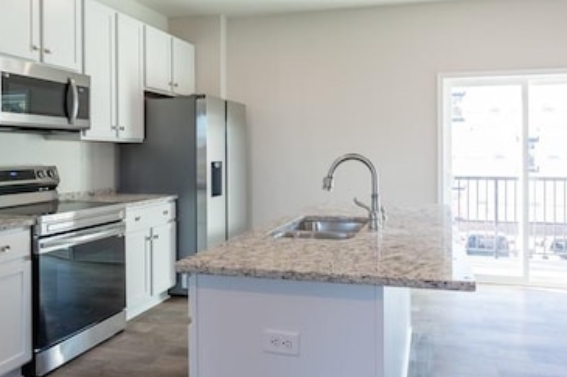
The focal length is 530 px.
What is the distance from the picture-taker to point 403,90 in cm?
495

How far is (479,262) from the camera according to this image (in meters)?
5.16

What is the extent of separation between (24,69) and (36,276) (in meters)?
1.21

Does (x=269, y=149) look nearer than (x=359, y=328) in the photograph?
No

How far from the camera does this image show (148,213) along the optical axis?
3.98m

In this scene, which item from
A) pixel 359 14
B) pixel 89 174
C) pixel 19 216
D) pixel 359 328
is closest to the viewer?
pixel 359 328

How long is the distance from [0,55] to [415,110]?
3.48 m

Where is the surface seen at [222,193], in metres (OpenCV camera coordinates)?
(-0.54, 0.04, 4.67)

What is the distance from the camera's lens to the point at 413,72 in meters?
4.92

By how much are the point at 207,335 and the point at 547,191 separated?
4.19 meters

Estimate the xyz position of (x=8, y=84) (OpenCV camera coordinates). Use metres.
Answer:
(-1.55, -0.59, 2.92)

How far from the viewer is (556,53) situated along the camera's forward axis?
15.1 ft

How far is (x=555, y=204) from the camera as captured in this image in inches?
194

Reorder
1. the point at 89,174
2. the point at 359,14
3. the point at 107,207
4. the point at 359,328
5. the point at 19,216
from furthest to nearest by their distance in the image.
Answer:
the point at 359,14 > the point at 89,174 > the point at 107,207 > the point at 19,216 > the point at 359,328

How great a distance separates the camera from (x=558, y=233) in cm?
497

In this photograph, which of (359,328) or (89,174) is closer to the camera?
(359,328)

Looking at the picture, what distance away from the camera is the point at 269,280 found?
1.64 meters

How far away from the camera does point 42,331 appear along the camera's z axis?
2.88 meters

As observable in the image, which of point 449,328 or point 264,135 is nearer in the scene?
point 449,328

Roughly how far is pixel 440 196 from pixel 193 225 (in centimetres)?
226

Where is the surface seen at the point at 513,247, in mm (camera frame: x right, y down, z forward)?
(2145, 546, 5007)

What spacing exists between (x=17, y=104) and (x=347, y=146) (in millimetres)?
3003

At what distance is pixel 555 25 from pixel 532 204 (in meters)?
1.59
